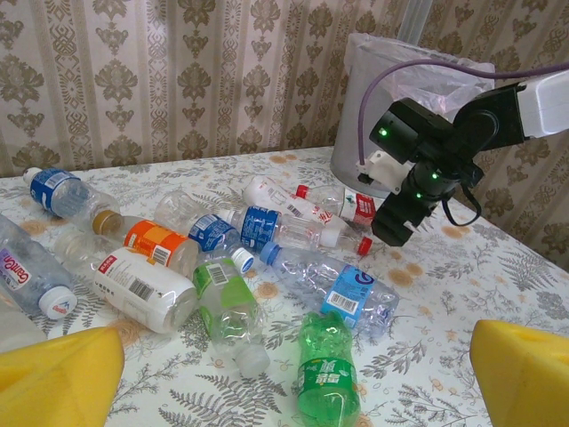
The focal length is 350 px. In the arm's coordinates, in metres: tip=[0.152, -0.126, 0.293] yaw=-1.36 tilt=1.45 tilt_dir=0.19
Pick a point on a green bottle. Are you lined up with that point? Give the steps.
Green bottle: at (329, 400)
Spot straight below the gripper: below the image
Gap right in the image ≈ 0.077 m
Gap up in the image ≈ 0.111 m
Image right, in the arm's axes = (cos(yaw), sin(yaw)) = (cos(-1.36), sin(-1.36)) = (0.209, -0.978)
Image up, in the arm's axes = (-sin(yaw), cos(yaw)) = (0.978, 0.209)
Move = gap right × image right + gap up × image up = 0.077 × (0.209, -0.978) + 0.111 × (0.978, 0.209) = (0.125, -0.052) m
New position = tip + move = (0.152, -0.126) + (0.125, -0.052) = (0.277, -0.178) m
Length of the move = √(0.125² + (-0.052)²) = 0.135 m
Lined up (within 0.02 m)? 0.135 ≥ 0.02, so no
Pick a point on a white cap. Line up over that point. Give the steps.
White cap: at (58, 302)
Spot straight below the gripper: below the image
Gap right in the image ≈ -0.210 m
Gap up in the image ≈ 0.194 m
Image right, in the arm's axes = (cos(yaw), sin(yaw)) = (cos(-1.36), sin(-1.36)) = (0.209, -0.978)
Image up, in the arm's axes = (-sin(yaw), cos(yaw)) = (0.978, 0.209)
Move = gap right × image right + gap up × image up = -0.210 × (0.209, -0.978) + 0.194 × (0.978, 0.209) = (0.146, 0.246) m
New position = tip + move = (0.152, -0.126) + (0.146, 0.246) = (0.298, 0.120) m
Length of the move = √(0.146² + 0.246²) = 0.286 m
Lined up already (within 0.02 m)? 0.286 ≥ 0.02, so no
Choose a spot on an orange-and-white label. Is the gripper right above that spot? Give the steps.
Orange-and-white label: at (156, 242)
Spot straight below the gripper: below the image
Gap right in the image ≈ -0.133 m
Gap up in the image ≈ 0.286 m
Image right, in the arm's axes = (cos(yaw), sin(yaw)) = (cos(-1.36), sin(-1.36)) = (0.209, -0.978)
Image up, in the arm's axes = (-sin(yaw), cos(yaw)) = (0.978, 0.209)
Move = gap right × image right + gap up × image up = -0.133 × (0.209, -0.978) + 0.286 × (0.978, 0.209) = (0.252, 0.190) m
New position = tip + move = (0.152, -0.126) + (0.252, 0.190) = (0.404, 0.064) m
Length of the move = √(0.252² + 0.190²) = 0.316 m
Lined up (within 0.02 m)? 0.316 ≥ 0.02, so no
